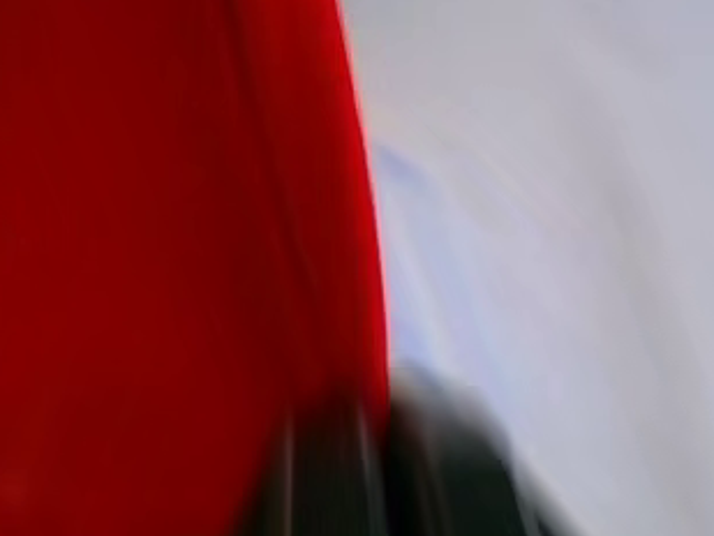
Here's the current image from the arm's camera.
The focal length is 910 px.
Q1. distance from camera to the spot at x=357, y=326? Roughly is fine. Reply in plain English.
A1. Along the camera's viewing axis, the spot at x=357, y=326 is 91 mm out.

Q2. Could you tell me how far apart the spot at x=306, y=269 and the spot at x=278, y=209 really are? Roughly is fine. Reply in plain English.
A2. The vector from the spot at x=306, y=269 to the spot at x=278, y=209 has a length of 7 mm.

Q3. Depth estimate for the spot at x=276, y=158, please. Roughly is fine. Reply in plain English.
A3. The distance from the camera to the spot at x=276, y=158 is 96 mm.

